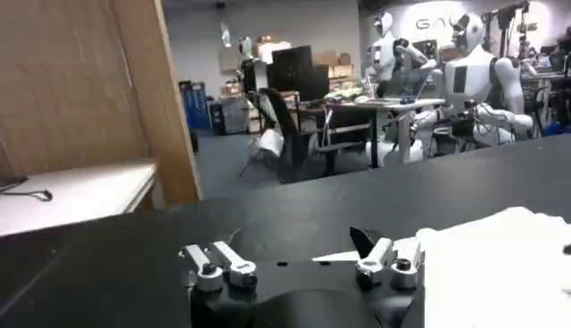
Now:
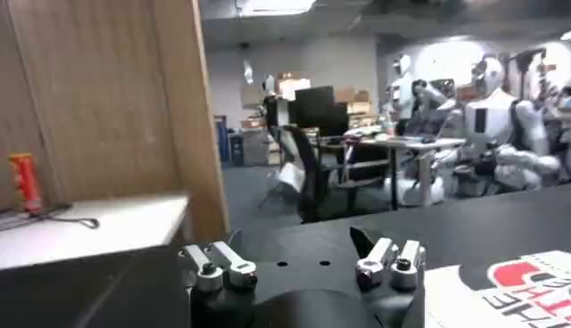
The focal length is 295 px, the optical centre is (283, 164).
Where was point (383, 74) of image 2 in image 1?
[365, 36]
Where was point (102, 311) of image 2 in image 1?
[35, 290]
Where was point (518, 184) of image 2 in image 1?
[495, 143]
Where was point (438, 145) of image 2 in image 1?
[417, 106]
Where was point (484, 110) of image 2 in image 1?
[464, 69]
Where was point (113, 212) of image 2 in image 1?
[72, 184]
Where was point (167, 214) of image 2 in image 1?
[130, 183]
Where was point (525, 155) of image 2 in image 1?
[501, 113]
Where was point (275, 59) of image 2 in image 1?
[254, 21]
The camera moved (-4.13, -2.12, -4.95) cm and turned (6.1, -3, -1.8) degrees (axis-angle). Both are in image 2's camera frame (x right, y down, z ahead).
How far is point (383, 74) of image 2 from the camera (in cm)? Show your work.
Match in image 1: (365, 36)
Lens distortion: small
With the camera's turn undone = (365, 36) rotated by (-6.1, 3, 1.8) degrees = (382, 73)
Shift in x = 382 - 383 = -1 px, too small to triangulate
Depth by eye ≈ 618.3 cm
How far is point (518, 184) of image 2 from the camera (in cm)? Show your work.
Match in image 1: (495, 143)
Lens distortion: small
With the camera's turn undone = (495, 143) rotated by (-6.1, 3, 1.8) degrees = (519, 181)
Shift in y = 181 - 184 = -3 px, too small to triangulate
Depth by eye ≈ 197.2 cm
